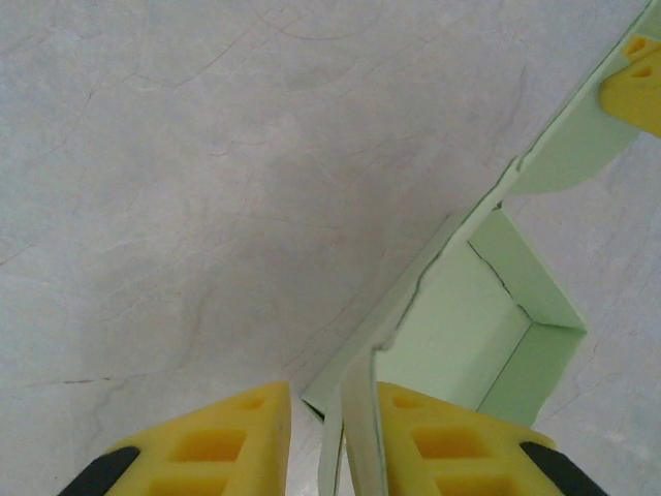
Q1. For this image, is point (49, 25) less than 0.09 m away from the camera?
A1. No.

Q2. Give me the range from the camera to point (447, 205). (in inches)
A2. Depth: 10.4 in.

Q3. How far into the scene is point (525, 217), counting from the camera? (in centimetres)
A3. Somewhere near 29.3 cm.

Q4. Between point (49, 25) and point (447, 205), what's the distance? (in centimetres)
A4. That's roughly 23.1 cm.

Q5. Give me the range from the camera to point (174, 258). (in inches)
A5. It's 7.6 in away.

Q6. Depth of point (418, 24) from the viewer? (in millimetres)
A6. Roughly 266 mm.

